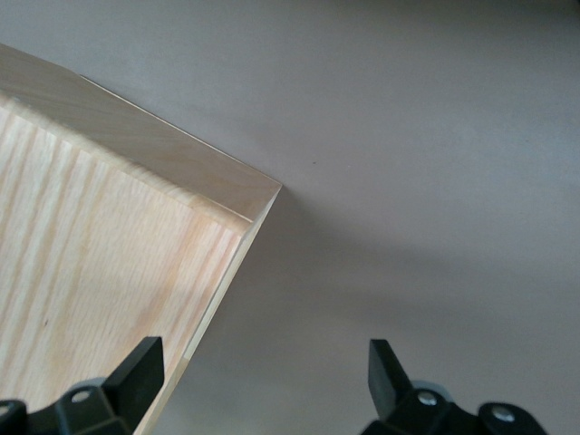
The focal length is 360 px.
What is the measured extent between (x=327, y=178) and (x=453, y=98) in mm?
175

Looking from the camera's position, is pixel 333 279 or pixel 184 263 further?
pixel 333 279

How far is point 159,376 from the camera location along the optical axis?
133 mm

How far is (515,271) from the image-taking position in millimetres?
476

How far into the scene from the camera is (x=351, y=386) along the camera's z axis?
54.0 centimetres

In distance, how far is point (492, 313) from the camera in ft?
1.616

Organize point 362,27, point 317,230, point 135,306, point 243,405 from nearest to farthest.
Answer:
point 135,306 < point 362,27 < point 317,230 < point 243,405

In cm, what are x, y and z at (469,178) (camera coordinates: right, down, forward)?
(21.6, -4.6, 44.7)

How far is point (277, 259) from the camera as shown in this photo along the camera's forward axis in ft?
1.623

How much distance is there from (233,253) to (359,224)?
0.295m

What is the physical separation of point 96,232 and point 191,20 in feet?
1.070

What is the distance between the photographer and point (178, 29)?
0.432 meters

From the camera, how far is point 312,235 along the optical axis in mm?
480

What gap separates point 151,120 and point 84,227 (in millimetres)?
255

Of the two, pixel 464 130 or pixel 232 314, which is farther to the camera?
pixel 232 314

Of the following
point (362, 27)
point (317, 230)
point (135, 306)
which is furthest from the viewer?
point (317, 230)

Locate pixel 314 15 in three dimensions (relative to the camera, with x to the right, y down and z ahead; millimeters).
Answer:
(22, -229, 415)

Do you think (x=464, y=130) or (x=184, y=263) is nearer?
(x=184, y=263)

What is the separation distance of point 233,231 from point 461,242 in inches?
14.61

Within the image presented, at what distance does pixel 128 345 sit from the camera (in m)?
0.233

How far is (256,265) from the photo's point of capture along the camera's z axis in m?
0.499

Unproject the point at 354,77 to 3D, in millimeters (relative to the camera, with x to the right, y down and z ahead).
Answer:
(70, -163, 428)

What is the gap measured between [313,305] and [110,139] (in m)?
0.358
